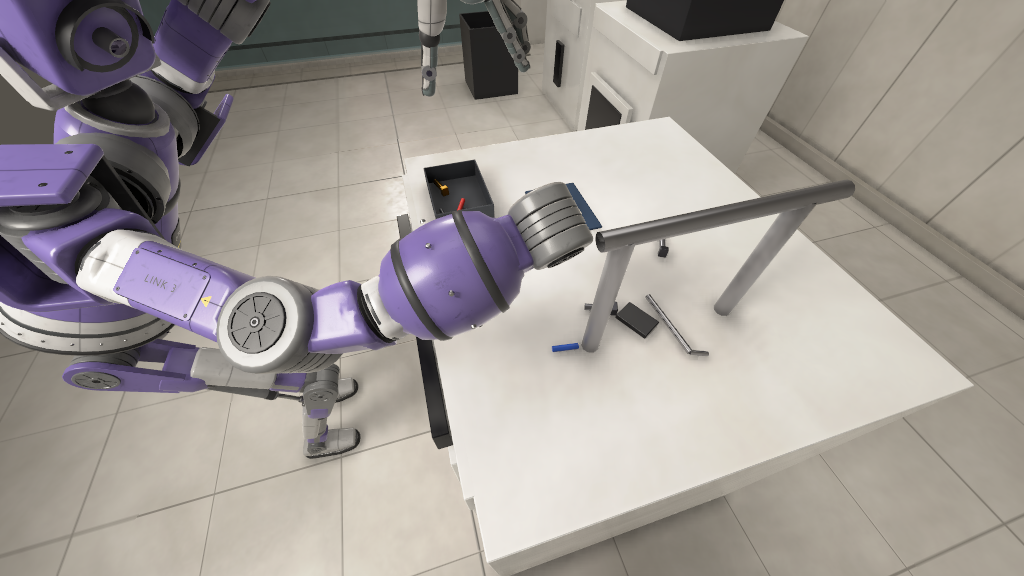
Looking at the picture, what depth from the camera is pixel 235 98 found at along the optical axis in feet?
9.778

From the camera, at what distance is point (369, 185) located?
2.270 metres

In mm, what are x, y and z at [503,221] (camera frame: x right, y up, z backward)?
(-8, 64, -361)

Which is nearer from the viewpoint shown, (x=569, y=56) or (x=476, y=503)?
(x=476, y=503)

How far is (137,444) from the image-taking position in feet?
4.348

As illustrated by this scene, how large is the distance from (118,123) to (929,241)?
118.58 inches

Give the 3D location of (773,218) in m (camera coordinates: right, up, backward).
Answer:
(0.561, 0.149, -0.802)

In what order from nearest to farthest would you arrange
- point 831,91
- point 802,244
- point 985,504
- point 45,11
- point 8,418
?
point 45,11 → point 802,244 → point 985,504 → point 8,418 → point 831,91

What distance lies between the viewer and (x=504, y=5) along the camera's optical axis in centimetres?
40.8

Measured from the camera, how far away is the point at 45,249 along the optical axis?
38.1 cm

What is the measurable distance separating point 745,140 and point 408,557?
6.930ft

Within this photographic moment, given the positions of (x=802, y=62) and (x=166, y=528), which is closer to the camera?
(x=166, y=528)

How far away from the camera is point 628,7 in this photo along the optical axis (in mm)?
1599

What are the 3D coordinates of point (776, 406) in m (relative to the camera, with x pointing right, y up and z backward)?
(0.385, -0.172, -0.544)

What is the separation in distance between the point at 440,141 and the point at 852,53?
2478 millimetres

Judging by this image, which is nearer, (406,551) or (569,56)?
(406,551)

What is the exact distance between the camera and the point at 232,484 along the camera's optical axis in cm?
124.6

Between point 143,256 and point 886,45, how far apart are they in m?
3.077

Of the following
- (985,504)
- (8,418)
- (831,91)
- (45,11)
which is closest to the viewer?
(45,11)

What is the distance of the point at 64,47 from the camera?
1.318ft

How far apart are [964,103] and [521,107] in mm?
2393

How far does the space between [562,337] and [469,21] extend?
3108mm

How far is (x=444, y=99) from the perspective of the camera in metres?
2.973
